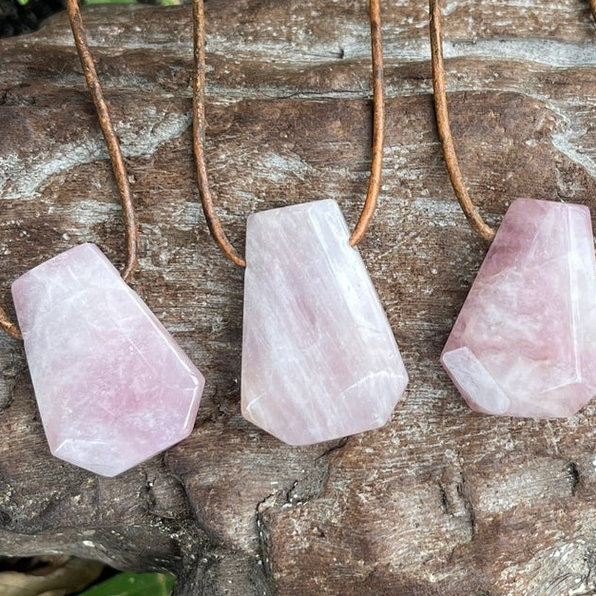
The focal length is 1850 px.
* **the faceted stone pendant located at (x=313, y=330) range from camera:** 271 mm
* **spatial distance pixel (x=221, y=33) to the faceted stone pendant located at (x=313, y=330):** 53 mm
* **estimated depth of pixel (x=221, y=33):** 292 mm
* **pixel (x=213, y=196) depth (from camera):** 278 mm
